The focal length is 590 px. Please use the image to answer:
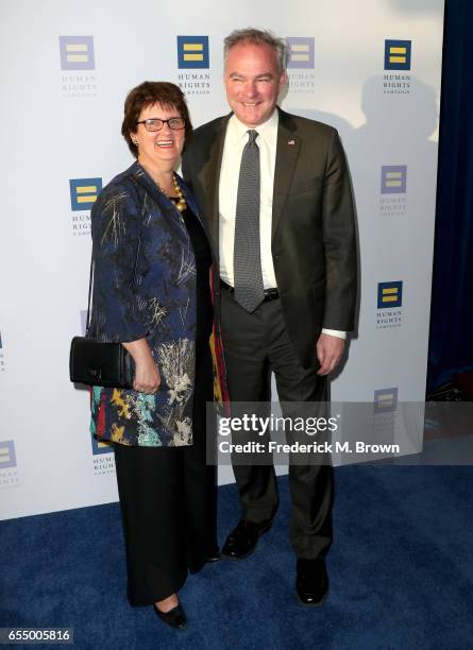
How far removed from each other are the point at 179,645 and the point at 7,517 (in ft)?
4.41

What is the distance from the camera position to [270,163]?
233cm

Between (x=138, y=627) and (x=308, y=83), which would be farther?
(x=308, y=83)

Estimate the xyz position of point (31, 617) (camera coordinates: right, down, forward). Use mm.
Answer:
(-822, 1173, 2371)

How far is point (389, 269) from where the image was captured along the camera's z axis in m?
3.33

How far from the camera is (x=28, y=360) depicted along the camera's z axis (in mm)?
2941

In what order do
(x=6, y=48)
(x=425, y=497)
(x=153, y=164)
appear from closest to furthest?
(x=153, y=164) → (x=6, y=48) → (x=425, y=497)

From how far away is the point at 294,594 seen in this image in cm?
247

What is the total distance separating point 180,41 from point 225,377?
1579mm

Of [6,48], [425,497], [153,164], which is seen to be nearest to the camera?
[153,164]

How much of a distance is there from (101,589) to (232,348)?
1170mm

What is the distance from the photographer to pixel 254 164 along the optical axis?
229cm

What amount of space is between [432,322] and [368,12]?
211 cm

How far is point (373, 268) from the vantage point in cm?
330

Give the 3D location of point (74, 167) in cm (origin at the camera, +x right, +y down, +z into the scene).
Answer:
(-76, -74, 278)

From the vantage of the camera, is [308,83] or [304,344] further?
[308,83]

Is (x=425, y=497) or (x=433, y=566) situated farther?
(x=425, y=497)

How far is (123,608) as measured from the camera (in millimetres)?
2410

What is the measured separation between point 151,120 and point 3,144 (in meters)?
1.00

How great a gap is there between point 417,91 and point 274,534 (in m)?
2.38

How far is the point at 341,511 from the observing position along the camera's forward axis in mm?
3061

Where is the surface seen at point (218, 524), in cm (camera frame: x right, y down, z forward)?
(-9, 101, 301)

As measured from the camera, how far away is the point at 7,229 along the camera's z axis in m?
2.76
